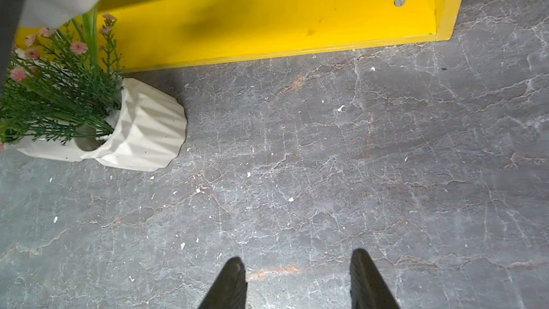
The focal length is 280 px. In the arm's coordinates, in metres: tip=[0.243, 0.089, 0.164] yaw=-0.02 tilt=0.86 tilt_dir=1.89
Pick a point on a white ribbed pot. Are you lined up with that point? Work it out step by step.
White ribbed pot: pixel (145, 140)
Spot straight below the gripper: (358, 248)
Error right in the picture ≈ -0.202 m
Error up in the picture ≈ 0.091 m
Picture right, in the arm's axes = (cos(yaw), sin(yaw)) = (cos(-0.02), sin(-0.02)) = (1.000, -0.020)
Picture up, in the arm's axes = (-sin(yaw), cos(yaw)) = (0.020, 1.000)
Move = error right × picture right + error up × picture up = -0.202 × (1.000, -0.020) + 0.091 × (0.020, 1.000) = (-0.200, 0.095) m
Target = tip + move = (0.243, 0.089) + (-0.200, 0.095) = (0.043, 0.184) m
Length of the move = √((-0.200)² + 0.095²) = 0.221 m
Lined up (within 0.02 m)? 0.221 ≥ 0.02, so no
